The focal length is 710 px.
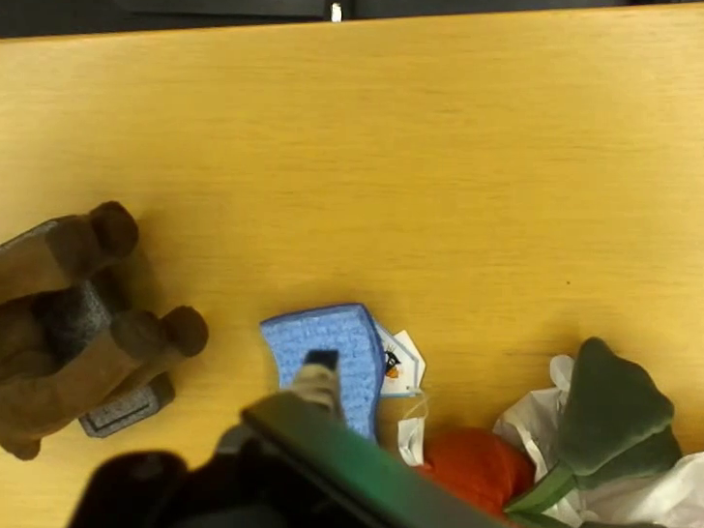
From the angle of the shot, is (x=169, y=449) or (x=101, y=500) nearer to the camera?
(x=101, y=500)

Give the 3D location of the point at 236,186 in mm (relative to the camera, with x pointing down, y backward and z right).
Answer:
(-46, -431, -68)

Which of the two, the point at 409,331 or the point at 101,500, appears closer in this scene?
the point at 101,500

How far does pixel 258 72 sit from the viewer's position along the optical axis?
42.0 centimetres

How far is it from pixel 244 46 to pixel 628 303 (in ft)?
0.894

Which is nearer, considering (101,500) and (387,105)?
(101,500)

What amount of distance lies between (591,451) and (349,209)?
0.635 ft

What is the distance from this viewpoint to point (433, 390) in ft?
1.431

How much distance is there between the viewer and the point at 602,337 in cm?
42.0

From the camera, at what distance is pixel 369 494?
91 mm

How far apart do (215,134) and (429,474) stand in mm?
232

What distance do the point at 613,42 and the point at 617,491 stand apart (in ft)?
0.859

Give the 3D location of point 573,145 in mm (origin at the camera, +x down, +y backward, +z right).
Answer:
(-69, -406, 129)

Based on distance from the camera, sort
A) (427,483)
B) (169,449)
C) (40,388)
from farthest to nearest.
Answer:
(169,449) > (40,388) > (427,483)

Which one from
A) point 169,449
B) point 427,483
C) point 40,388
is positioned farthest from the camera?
point 169,449

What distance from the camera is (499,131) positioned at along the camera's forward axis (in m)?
0.410

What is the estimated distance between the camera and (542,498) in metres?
0.378

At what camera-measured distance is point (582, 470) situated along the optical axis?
0.372m

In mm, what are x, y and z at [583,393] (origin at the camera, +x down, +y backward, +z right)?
(72, -388, 130)

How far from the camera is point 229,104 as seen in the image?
425 mm

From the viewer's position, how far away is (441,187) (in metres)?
0.418

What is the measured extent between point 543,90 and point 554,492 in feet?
0.743

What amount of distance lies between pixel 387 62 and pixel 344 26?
3.2cm
